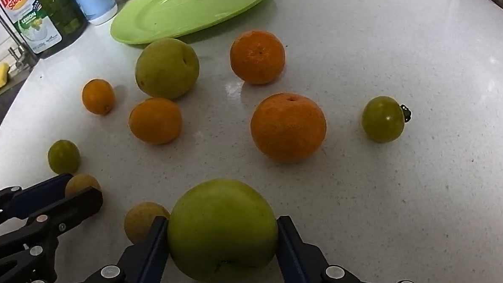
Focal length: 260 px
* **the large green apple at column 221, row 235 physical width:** 1.8 inches
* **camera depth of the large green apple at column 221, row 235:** 3.8 inches
